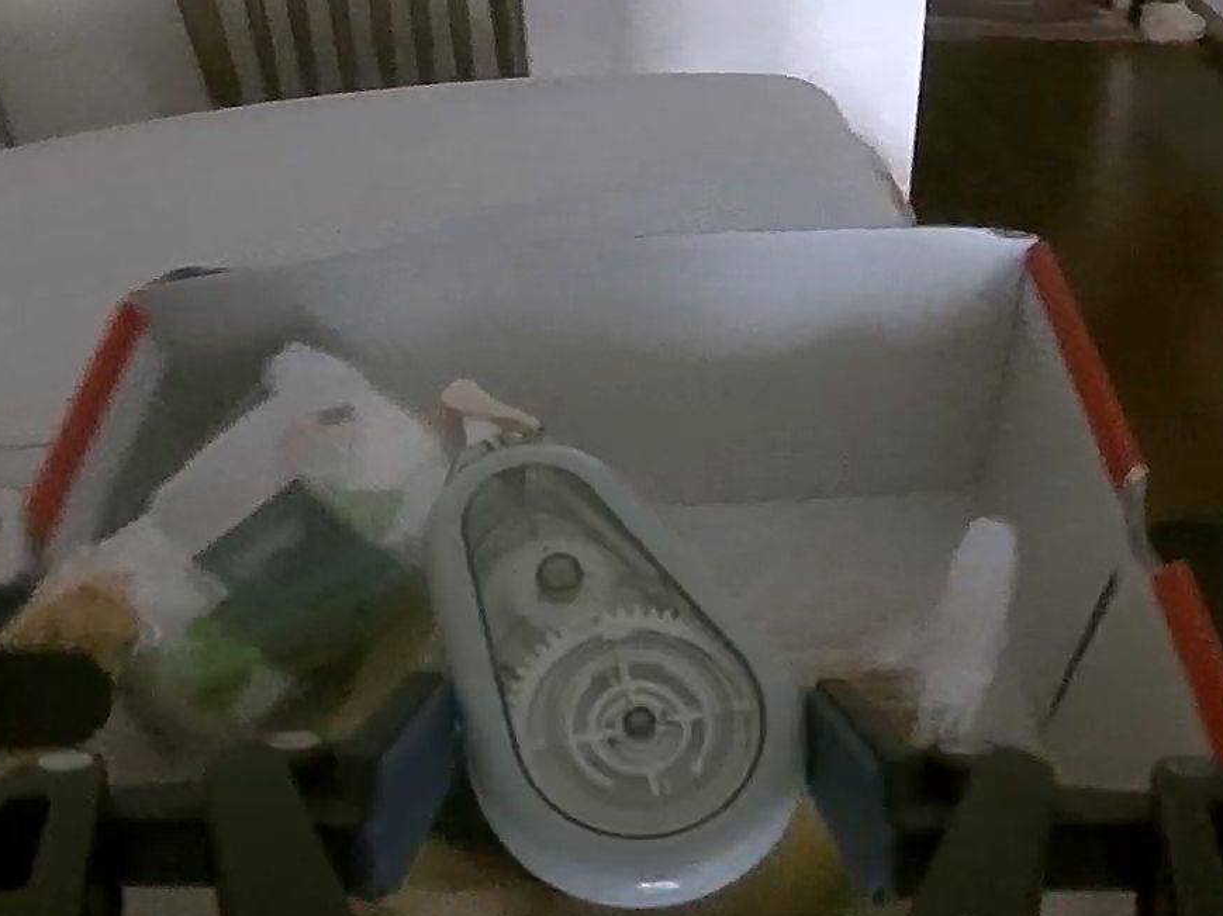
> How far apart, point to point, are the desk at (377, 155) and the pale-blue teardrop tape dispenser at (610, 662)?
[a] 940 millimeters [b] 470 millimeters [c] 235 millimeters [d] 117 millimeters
b
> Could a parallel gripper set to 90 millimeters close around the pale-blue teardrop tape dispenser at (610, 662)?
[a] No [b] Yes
b
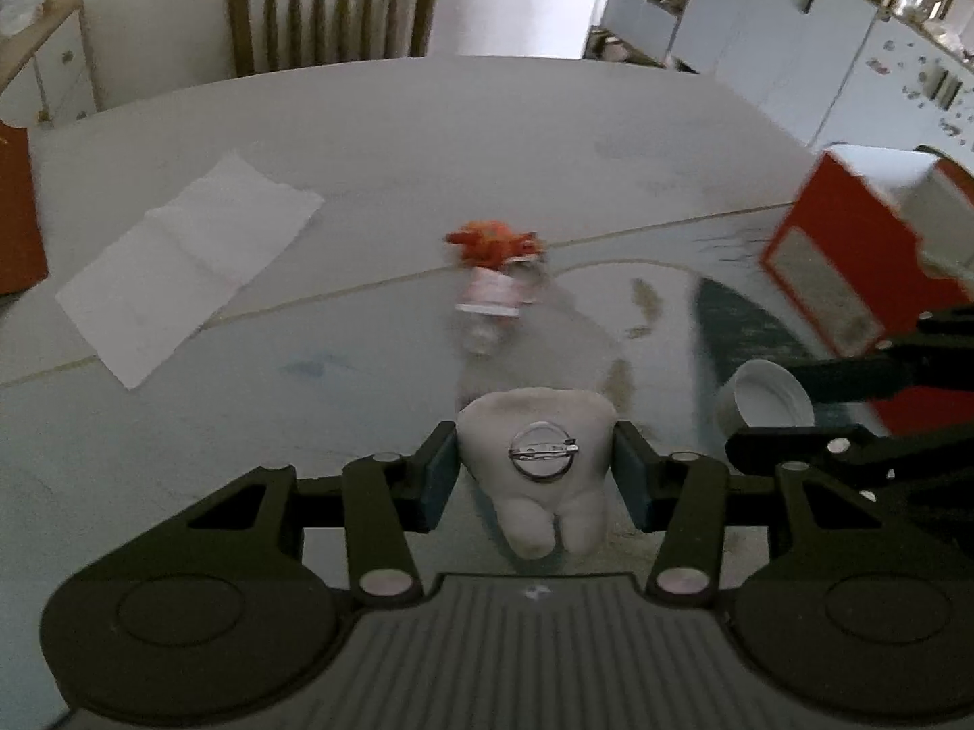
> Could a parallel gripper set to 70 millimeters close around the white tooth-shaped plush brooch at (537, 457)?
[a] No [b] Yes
b
